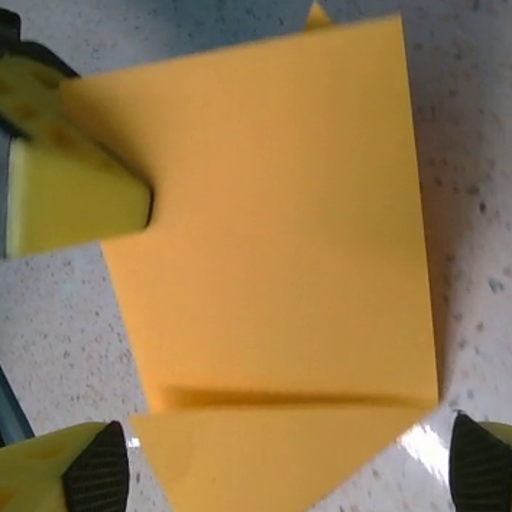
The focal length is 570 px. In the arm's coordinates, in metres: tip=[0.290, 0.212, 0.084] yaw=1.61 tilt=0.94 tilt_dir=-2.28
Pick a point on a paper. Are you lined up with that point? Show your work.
Paper: at (274, 285)
Where the gripper would land if lowered vertically: (498, 397)
Gap right in the image ≈ -0.047 m
Gap up in the image ≈ 0.030 m
Image right, in the arm's axes = (cos(yaw), sin(yaw)) = (cos(1.61), sin(1.61)) = (-0.039, 0.999)
Image up, in the arm's axes = (-sin(yaw), cos(yaw)) = (-0.999, -0.039)
Move = gap right × image right + gap up × image up = -0.047 × (-0.039, 0.999) + 0.030 × (-0.999, -0.039) = (-0.028, -0.048) m
New position = tip + move = (0.290, 0.212) + (-0.028, -0.048) = (0.262, 0.164) m
Length of the move = √((-0.028)² + (-0.048)²) = 0.056 m
Lined up (within 0.02 m)? 0.056 ≥ 0.02, so no
